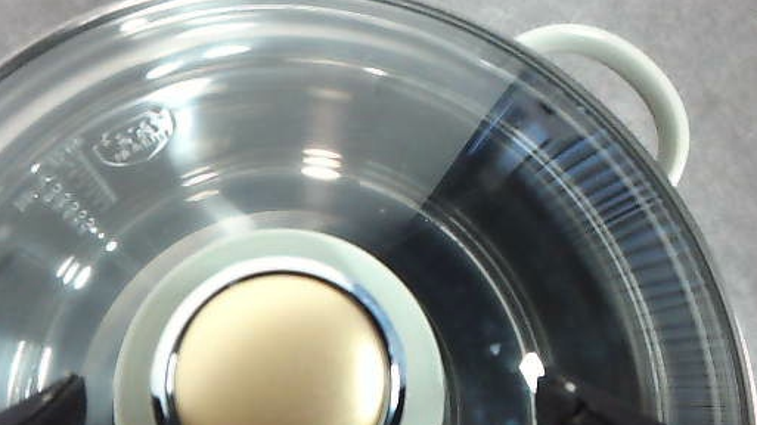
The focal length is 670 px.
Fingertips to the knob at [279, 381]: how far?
1 centimeter
